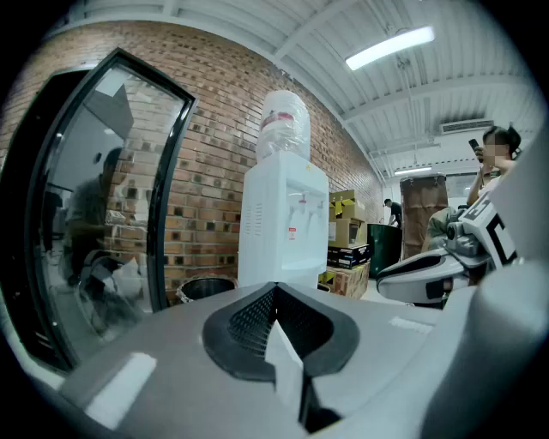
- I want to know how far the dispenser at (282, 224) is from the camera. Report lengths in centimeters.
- Close to 38.7 cm.
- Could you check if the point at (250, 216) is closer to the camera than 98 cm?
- yes
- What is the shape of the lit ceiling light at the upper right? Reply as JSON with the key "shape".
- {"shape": "long rectangle"}
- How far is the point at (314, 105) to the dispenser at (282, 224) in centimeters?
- I get 189.9 cm.
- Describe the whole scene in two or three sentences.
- A fisheye view shows an indoor space with a brick wall, a white corrugated ceiling and a white water dispenser in the middle. A dark-framed glass panel stands on the left, and cardboard boxes are stacked to the right of the dispenser. Farther right are a person and part of a white robot, while a dark gripper fills the bottom centre.
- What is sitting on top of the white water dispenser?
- A large water bottle
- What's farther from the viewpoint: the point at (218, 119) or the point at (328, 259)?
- The point at (328, 259), I'd say.
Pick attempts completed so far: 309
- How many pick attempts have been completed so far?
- So far, 309 pick attempts have been completed.
